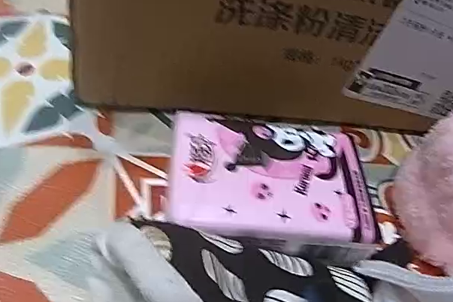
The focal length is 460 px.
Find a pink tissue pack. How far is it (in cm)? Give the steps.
Pixel: (286, 184)
Opposite edges: (169, 174), (370, 197)
Size in the image = sqrt((370 - 169)^2 + (197 - 174)^2) = 202 px
True size: about 6.9 cm
Depth = focal length * true size / size in the image = 460 * 6.9 / 202 = 15.7 cm
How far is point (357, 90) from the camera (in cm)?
20.0
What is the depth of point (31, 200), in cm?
15.7
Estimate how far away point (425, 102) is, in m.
0.212
